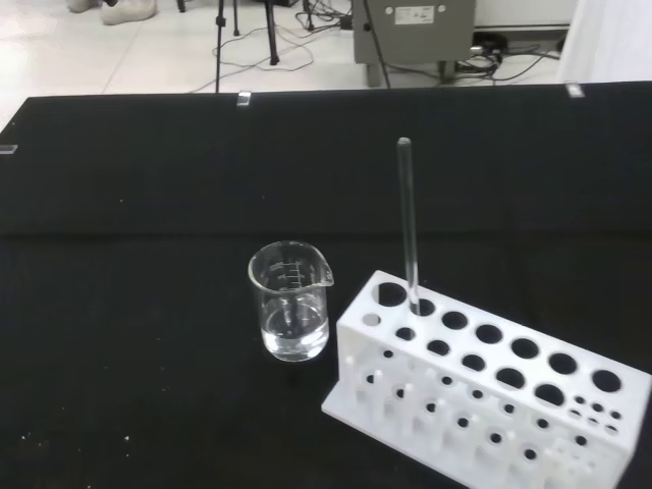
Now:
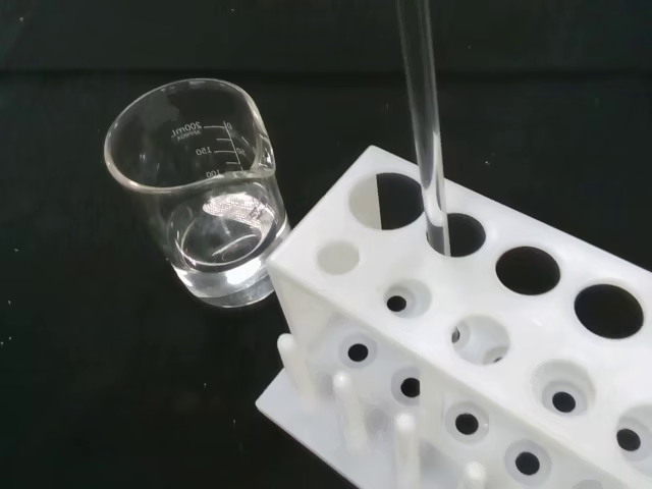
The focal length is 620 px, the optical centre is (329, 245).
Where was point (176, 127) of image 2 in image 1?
[273, 264]
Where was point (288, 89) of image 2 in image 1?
[307, 242]
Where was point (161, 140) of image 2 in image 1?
[266, 270]
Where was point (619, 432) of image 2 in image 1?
[504, 406]
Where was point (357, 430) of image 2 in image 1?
[380, 407]
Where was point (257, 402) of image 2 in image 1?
[322, 405]
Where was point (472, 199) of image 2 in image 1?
[427, 292]
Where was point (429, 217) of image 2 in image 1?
[411, 300]
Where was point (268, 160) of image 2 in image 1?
[329, 277]
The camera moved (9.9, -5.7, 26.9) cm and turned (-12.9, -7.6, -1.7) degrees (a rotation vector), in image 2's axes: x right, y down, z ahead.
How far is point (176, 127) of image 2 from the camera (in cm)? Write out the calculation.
Match in image 1: (273, 264)
Lens distortion: small
Without the rotation = (273, 264) rotated by (12.9, 7.6, 1.7) degrees = (357, 122)
Shift in x = 357 - 176 = 181 px
Pixels from centre = 357 - 329 = 28 px
Depth = (focal length * move right - pixels from centre * move ahead) / shift = (620 * 9.9 - 28 * 26.9) / 181 = (6138 - 753.2) / 181 = 5384.8 / 181 = 29.8 cm
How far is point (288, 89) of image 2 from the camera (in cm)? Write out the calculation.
Match in image 1: (307, 242)
Lens distortion: small
Without the rotation = (307, 242) rotated by (12.9, 7.6, 1.7) degrees = (393, 100)
Shift in x = 393 - 288 = 105 px
Pixels from centre = 393 - 329 = 64 px
Depth = (focal length * move right - pixels from centre * move ahead) / shift = (620 * 9.9 - 64 * 26.9) / 105 = (6138 - 1721.6) / 105 = 4416.4 / 105 = 42.1 cm
